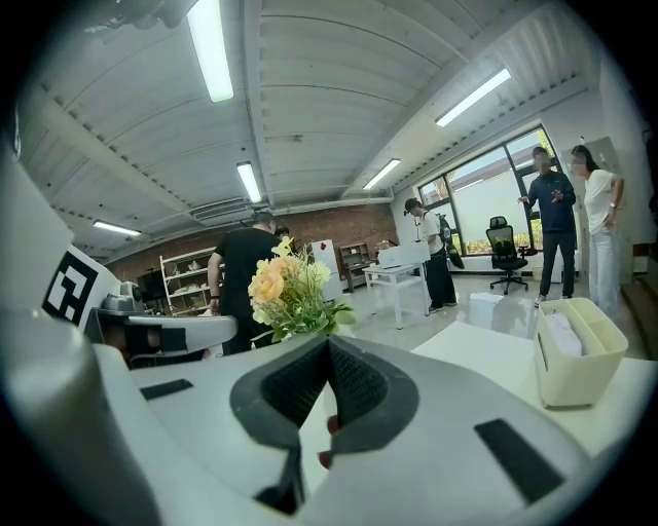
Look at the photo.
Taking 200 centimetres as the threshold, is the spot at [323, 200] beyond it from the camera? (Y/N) Y.
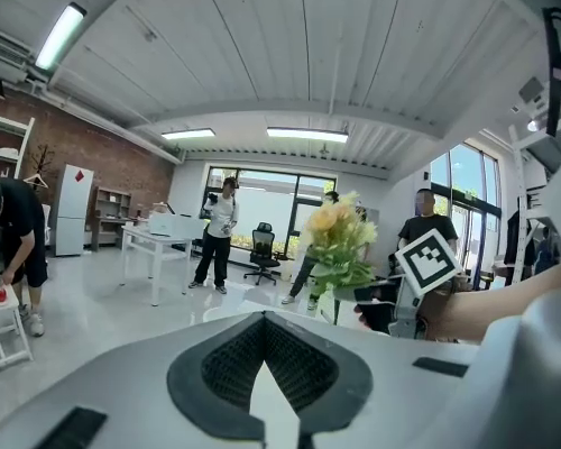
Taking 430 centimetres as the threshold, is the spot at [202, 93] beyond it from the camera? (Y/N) N.
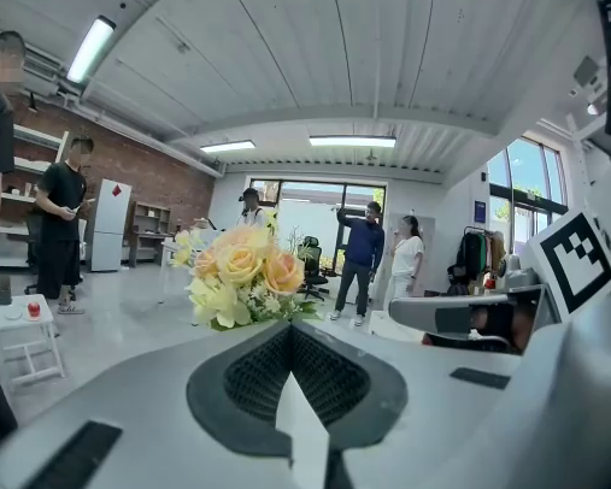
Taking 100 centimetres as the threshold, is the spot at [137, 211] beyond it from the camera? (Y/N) Y.
